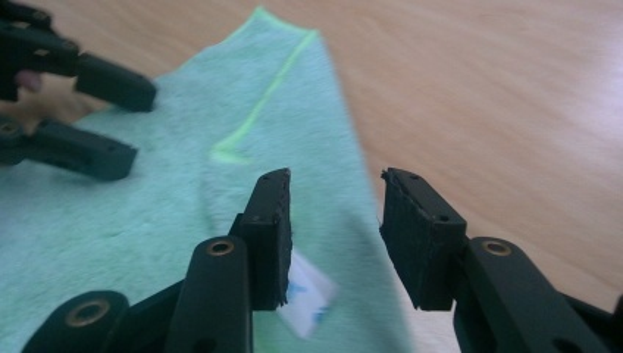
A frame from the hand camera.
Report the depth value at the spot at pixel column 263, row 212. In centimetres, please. about 7.7 cm
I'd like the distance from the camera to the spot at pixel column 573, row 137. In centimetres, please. about 16.4 cm
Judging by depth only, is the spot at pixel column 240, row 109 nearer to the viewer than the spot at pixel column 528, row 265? no
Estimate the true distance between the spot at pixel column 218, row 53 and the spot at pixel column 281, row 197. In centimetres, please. about 17.7 cm
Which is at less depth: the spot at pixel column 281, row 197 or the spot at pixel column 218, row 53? the spot at pixel column 281, row 197
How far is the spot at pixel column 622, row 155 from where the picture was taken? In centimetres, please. about 15.6 cm
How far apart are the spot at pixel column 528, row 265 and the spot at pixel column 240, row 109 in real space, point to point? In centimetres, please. about 16.5 cm
